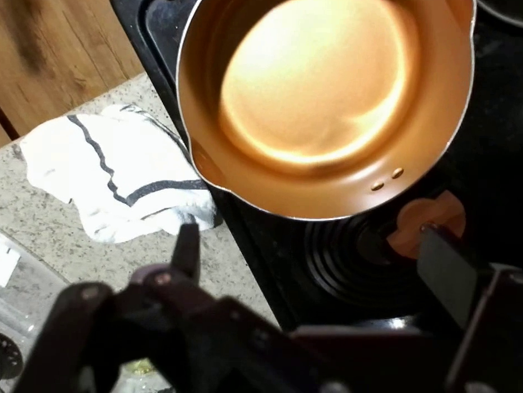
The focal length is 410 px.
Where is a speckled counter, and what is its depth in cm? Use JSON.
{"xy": [51, 224], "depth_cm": 61.3}
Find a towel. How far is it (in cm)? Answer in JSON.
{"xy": [140, 164], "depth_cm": 51.5}
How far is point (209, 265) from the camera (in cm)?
61.0
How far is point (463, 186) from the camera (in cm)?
47.5
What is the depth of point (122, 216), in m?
0.560
